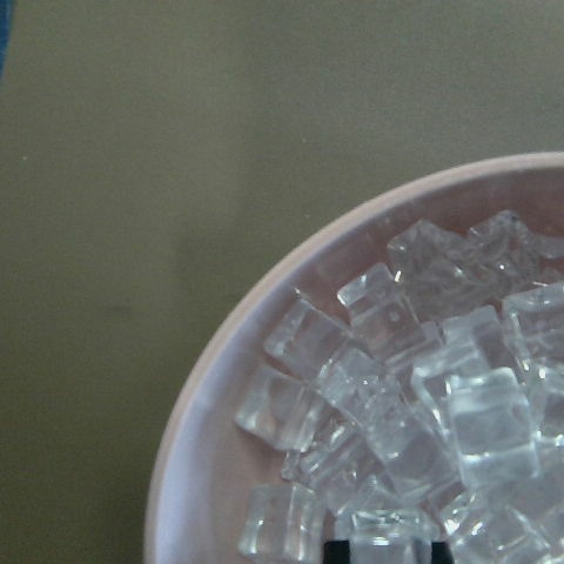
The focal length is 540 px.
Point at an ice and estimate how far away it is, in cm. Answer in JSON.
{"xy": [282, 534], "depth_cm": 18.4}
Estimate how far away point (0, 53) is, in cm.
21.2
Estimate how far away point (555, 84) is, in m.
0.217
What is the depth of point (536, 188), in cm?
14.6
